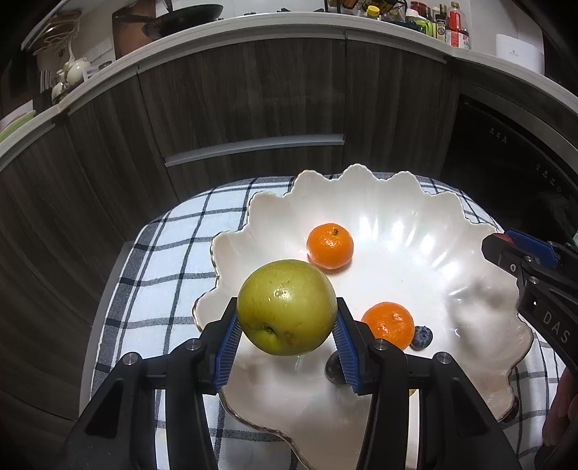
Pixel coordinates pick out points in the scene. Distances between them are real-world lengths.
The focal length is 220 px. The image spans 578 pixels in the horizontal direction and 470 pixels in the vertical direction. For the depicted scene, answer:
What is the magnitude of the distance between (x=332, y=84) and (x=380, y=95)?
0.504ft

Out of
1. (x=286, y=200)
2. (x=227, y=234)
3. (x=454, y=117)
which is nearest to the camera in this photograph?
(x=227, y=234)

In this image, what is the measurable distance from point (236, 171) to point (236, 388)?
0.670 m

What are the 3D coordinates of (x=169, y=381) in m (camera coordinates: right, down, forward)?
(-0.036, 0.042, 0.052)

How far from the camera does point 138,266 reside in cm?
23.6

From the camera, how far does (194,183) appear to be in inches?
27.19

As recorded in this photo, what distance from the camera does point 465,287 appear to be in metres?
0.172

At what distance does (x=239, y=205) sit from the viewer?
0.304m

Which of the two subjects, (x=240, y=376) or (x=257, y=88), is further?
(x=257, y=88)

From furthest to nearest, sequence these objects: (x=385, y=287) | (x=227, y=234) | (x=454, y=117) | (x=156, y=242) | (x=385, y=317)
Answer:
(x=454, y=117)
(x=156, y=242)
(x=385, y=287)
(x=227, y=234)
(x=385, y=317)

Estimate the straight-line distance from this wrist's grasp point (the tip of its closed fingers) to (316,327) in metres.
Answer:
0.046

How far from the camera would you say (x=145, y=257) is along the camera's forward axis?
24.6cm

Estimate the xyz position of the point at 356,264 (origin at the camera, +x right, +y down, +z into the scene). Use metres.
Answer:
(0.072, 0.019, 0.221)

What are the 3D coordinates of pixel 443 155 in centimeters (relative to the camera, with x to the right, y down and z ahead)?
(57.2, -33.1, 60.9)

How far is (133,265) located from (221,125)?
49.9 centimetres

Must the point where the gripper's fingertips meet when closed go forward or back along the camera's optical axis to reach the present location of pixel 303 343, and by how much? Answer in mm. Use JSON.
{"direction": "back", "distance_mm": 44}

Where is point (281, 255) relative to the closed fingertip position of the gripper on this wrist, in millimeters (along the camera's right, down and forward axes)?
(-4, -26, 86)

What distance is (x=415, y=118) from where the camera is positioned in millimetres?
548

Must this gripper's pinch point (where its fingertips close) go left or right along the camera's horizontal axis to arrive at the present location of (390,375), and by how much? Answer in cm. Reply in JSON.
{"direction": "right", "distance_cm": 3.3}

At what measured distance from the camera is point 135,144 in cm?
54.5

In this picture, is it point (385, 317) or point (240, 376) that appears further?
point (385, 317)

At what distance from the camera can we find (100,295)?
0.650m

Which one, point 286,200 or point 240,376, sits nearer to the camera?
point 240,376

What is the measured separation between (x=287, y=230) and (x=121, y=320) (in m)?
0.210

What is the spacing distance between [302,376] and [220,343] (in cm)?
10.3

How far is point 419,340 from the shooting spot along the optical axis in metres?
0.148

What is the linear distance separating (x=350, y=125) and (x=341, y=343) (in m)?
0.665
